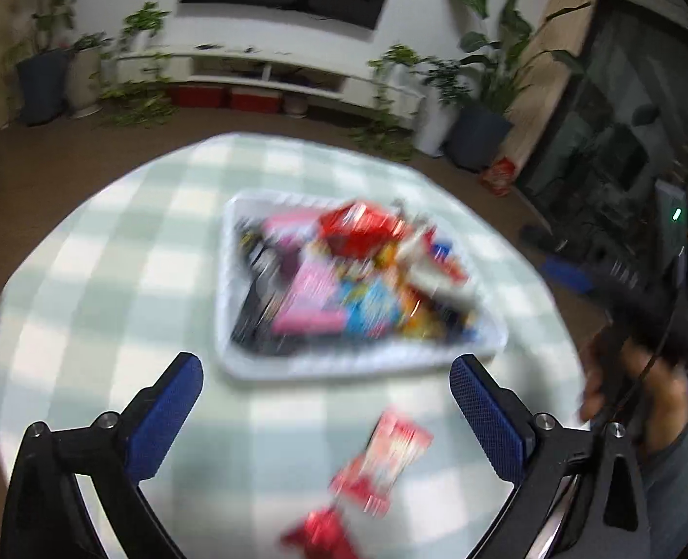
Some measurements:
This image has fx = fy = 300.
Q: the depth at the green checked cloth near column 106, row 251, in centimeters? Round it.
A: 23 centimeters.
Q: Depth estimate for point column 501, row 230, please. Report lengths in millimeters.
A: 1656 millimeters.
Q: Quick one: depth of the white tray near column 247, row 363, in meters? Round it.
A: 0.19 meters.
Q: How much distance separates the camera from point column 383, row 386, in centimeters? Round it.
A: 24 centimeters.
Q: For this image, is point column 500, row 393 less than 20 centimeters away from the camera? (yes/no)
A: Yes.
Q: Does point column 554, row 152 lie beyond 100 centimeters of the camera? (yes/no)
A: Yes.
